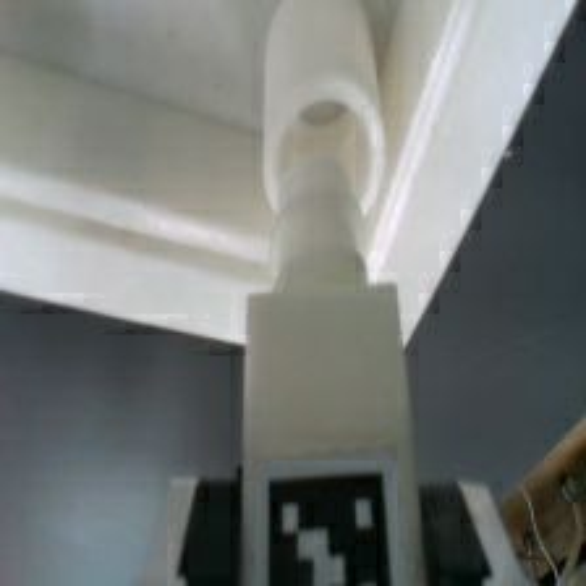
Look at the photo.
How far away does the surface at column 262, row 260 sit from the point where this was shot, in inches? Tell me briefly.
Around 5.1 inches.
what depth is the surface at column 48, row 43 at
In inches, please. Tell me briefly.
About 4.8 inches from the camera.
Can you tell me whether the surface at column 98, row 299 or the surface at column 422, row 82 is closer to the camera? Tell me briefly.
The surface at column 422, row 82, it seems.
If you stretched a string from the surface at column 262, row 260 straight to the surface at column 48, row 43, how long would it be, in inches? Tell me briefly.
~2.9 inches
